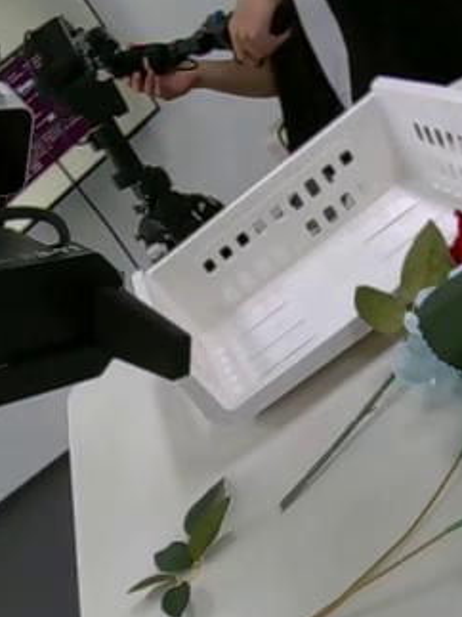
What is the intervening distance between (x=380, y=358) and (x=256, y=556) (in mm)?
221

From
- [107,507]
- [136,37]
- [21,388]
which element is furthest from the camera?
[136,37]

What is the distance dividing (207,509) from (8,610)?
1881mm

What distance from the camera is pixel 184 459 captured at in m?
0.762

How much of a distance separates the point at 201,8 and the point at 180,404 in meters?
1.859

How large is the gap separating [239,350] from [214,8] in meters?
1.846

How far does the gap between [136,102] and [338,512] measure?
1.934 m

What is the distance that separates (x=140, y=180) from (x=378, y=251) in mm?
380

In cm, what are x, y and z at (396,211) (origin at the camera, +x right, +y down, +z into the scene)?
(18.7, -10.7, 88.9)

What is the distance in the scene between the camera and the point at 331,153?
2.988 feet

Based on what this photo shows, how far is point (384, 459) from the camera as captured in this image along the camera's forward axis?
0.583m

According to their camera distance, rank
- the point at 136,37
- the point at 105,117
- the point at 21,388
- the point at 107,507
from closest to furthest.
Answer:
the point at 21,388 < the point at 107,507 < the point at 105,117 < the point at 136,37

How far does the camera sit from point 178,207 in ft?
3.636

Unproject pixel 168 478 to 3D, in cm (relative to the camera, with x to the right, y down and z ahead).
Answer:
(-6.3, 17.4, 75.0)

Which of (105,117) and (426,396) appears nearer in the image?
(426,396)

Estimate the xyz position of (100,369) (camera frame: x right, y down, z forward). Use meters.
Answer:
(-0.065, 0.031, 0.372)

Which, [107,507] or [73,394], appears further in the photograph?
[73,394]

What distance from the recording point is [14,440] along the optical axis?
2.766 meters

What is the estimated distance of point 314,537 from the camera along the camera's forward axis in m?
0.557

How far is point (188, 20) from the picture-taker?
242.6cm

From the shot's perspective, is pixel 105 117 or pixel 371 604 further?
pixel 105 117

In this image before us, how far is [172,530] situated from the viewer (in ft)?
2.218

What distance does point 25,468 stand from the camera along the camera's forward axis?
9.247 ft
